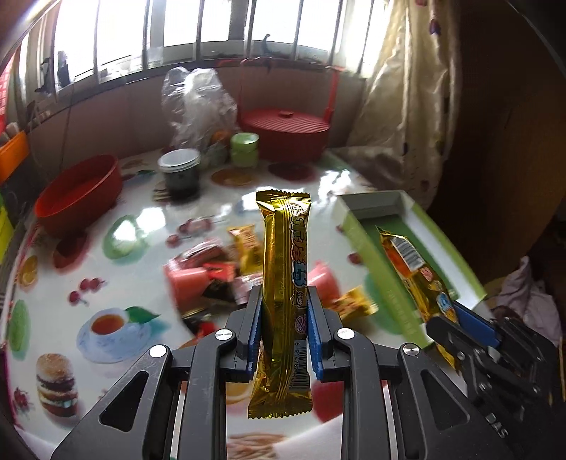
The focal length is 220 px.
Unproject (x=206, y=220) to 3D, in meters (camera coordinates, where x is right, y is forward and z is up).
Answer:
(-0.109, 0.302, 0.024)

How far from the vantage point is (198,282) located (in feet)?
0.678

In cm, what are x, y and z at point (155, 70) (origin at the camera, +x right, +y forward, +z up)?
(-31.4, 35.1, 41.7)

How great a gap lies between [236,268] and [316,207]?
6.83 inches

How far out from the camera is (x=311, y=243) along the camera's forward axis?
29.2 centimetres

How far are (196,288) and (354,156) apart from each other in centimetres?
64.1

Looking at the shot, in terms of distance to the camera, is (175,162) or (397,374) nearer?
(397,374)

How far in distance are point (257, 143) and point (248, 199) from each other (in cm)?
12.7

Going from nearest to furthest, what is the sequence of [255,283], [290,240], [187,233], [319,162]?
[290,240] → [255,283] → [187,233] → [319,162]

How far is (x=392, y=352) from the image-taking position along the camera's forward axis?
0.228 feet

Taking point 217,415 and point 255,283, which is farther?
point 255,283

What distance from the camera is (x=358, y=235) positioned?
27.5 centimetres

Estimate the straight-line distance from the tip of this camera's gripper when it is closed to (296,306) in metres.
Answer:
0.029

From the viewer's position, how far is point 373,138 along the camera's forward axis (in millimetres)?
684

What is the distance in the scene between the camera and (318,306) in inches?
3.93

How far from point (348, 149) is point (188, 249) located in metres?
0.638

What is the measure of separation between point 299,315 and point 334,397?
0.133 metres

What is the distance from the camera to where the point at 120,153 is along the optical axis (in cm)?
43.6

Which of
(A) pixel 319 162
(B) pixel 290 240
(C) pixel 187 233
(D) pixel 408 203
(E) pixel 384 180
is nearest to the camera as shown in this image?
(B) pixel 290 240

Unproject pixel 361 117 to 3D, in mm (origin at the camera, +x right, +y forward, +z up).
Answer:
(284, 647, 425)

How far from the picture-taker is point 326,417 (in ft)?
0.473

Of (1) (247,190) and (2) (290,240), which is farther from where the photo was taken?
(1) (247,190)

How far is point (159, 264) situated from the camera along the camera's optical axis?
24.0 centimetres

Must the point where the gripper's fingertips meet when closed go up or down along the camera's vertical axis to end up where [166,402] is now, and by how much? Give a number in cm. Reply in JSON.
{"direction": "down", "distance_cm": 2.0}

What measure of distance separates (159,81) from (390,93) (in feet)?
2.389

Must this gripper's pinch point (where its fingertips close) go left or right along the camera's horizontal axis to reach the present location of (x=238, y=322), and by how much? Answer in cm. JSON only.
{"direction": "left", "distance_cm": 1.9}

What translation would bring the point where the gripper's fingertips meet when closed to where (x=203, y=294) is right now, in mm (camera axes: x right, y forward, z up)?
(-81, 80, -25)
